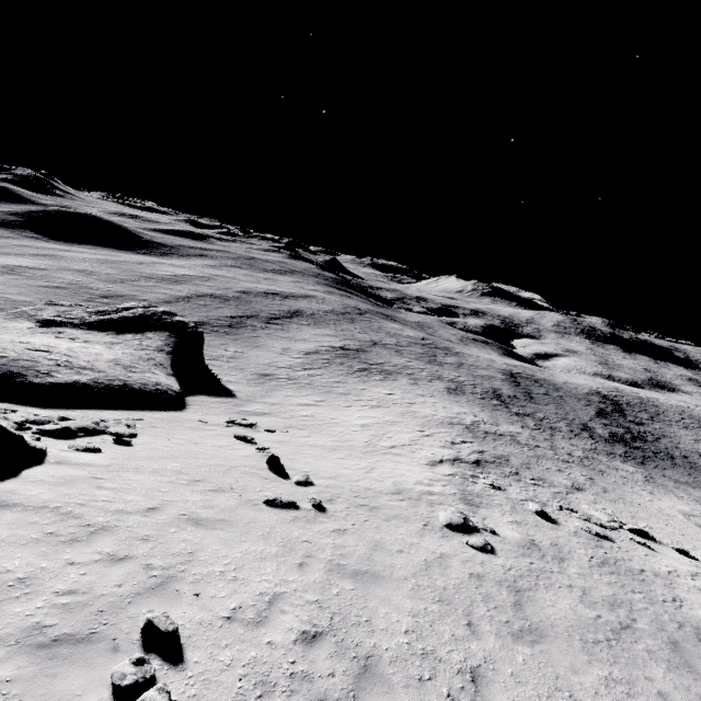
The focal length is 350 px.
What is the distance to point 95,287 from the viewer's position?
197 feet

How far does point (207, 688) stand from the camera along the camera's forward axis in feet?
16.8

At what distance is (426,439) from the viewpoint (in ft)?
86.0

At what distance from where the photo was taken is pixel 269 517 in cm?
1041

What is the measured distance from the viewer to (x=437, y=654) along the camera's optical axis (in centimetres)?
698

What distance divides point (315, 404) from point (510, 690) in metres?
25.1

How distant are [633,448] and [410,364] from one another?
30264 millimetres

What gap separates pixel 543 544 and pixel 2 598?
15.8 metres

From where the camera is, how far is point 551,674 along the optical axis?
7.26 metres

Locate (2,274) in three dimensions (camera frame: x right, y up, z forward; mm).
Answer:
(-54167, 11857, 54594)

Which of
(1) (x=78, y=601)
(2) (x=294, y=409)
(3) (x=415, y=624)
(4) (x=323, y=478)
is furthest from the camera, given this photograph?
(2) (x=294, y=409)

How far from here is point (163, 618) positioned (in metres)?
5.78

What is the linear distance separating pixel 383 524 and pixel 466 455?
14787 mm

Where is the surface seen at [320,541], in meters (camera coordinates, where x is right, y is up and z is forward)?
(-0.84, -5.36, 9.82)

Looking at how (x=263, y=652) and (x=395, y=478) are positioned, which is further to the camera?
(x=395, y=478)

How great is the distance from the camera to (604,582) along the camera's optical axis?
11820mm

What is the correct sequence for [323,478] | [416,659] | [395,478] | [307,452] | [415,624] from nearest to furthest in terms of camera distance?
1. [416,659]
2. [415,624]
3. [323,478]
4. [395,478]
5. [307,452]

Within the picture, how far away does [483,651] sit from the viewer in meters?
7.39

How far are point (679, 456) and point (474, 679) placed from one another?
57.6 metres

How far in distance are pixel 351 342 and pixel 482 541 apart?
4950 centimetres

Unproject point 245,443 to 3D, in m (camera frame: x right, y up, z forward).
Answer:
(-5.34, -4.72, 17.89)

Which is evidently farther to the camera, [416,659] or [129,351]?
[129,351]

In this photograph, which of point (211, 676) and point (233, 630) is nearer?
point (211, 676)
